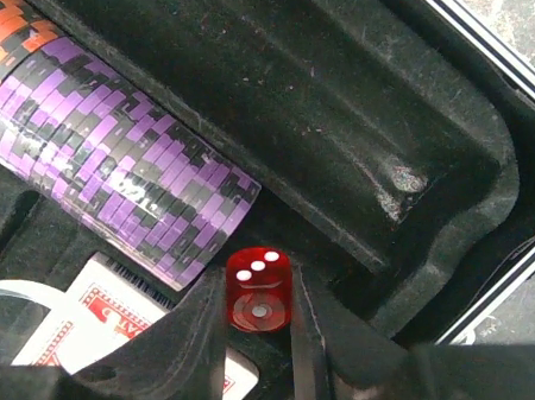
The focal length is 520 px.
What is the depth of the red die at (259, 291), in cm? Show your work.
Actual size ≈ 2.4 cm
Endpoints: (259, 247), (259, 331)
Size in pixels = 331 − 247 = 84 px
Distance from the camera = focal length × actual size / size in pixels = 520 × 2.4 / 84 = 14.9 cm
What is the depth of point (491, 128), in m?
0.130
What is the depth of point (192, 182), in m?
0.132
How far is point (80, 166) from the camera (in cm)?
12.7
